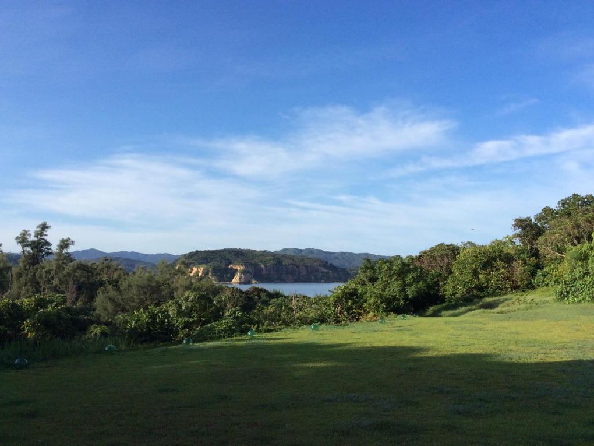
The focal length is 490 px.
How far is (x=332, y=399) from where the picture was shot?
21.8 ft

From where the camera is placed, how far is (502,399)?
254 inches

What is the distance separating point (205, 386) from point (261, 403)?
160 centimetres

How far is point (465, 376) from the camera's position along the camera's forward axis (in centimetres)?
806

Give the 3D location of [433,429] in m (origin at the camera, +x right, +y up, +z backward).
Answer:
(1.45, -2.19, -5.16)

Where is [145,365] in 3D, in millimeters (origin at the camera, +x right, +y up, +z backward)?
(-3198, -3022, -10296)

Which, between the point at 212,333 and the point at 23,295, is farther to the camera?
the point at 23,295

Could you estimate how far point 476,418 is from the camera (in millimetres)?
5578

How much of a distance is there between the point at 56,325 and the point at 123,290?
90.2ft

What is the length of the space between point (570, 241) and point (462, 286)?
927 centimetres

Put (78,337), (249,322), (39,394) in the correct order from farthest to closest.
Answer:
1. (249,322)
2. (78,337)
3. (39,394)

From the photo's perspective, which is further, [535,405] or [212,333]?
[212,333]

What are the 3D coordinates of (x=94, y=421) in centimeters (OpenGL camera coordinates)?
(-233, -228, -558)

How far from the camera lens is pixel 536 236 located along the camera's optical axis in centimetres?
4059

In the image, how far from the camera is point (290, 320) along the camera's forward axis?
71.4 ft

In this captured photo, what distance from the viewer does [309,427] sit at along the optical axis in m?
5.29

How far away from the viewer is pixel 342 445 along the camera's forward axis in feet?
15.4

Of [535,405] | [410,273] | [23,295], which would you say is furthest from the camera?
[23,295]

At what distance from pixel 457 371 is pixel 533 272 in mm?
23530

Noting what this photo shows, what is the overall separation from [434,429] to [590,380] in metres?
3.81

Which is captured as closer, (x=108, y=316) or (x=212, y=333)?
(x=212, y=333)

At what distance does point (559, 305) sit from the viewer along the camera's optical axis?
2261cm

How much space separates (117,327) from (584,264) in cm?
2235
